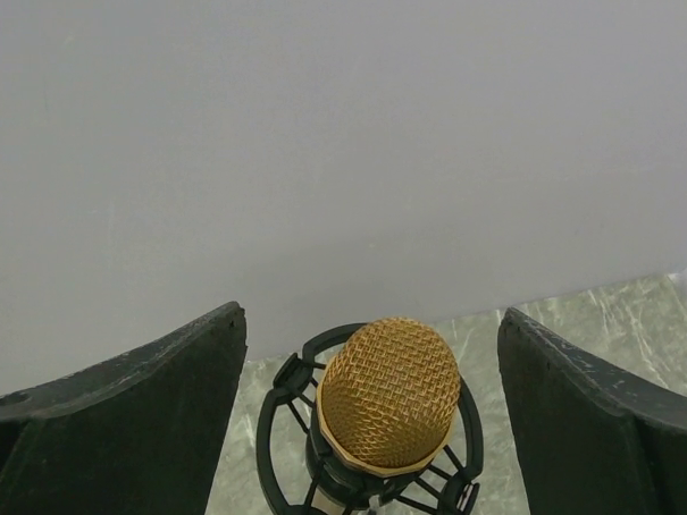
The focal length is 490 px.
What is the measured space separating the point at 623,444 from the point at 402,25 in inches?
10.76

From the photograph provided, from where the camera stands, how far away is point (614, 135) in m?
0.418

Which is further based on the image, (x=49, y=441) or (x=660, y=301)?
(x=660, y=301)

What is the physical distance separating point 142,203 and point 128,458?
0.279 m

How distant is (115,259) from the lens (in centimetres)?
37.3

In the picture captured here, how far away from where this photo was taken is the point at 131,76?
0.885 ft

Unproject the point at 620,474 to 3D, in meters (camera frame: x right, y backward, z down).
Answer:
(0.040, -0.067, 0.031)

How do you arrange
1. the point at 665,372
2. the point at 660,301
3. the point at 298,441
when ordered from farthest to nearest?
the point at 660,301 > the point at 665,372 > the point at 298,441

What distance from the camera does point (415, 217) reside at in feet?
1.423

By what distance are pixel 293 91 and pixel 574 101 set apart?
22.5 cm

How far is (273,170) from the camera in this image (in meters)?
0.347

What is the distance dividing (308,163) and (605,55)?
0.232 metres

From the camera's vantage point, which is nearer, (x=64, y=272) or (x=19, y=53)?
(x=19, y=53)

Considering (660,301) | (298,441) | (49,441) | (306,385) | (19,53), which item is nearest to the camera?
(49,441)

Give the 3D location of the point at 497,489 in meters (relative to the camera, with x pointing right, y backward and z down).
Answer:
(0.159, -0.487, 0.238)

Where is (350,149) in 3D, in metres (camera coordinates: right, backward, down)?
(0.006, -0.350, -0.077)

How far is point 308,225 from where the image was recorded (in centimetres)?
40.2

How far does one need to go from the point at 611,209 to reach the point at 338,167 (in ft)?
1.122

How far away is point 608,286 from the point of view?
0.687 meters

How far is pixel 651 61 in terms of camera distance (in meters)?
0.358

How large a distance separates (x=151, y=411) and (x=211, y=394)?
0.100 feet

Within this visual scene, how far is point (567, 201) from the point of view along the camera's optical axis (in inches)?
18.92

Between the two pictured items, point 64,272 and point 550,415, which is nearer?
point 550,415
